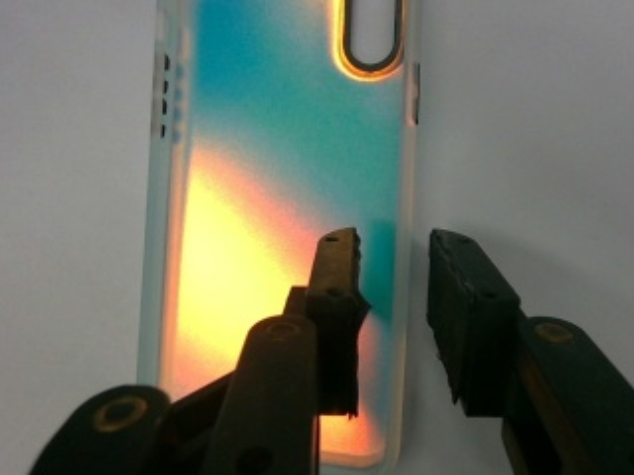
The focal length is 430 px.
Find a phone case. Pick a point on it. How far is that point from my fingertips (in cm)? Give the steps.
Where the fingertips would meet: at (391, 261), depth ≈ 11.2 cm
Phone case: at (284, 119), depth ≈ 12.3 cm
Ahead = object depth − fingertip depth = 12.3 − 11.2 = 1.1 cm
Right of the fingertips ≈ -3.0 cm
Down from the fingertips ≈ -4.0 cm
Distance = √(ahead² + right² + down²) = √(1.1² + (-3.0)² + (-4.0)²) = 5.1 cm
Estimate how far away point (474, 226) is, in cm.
11.5
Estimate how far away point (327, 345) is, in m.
0.074
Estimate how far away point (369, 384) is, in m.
0.119
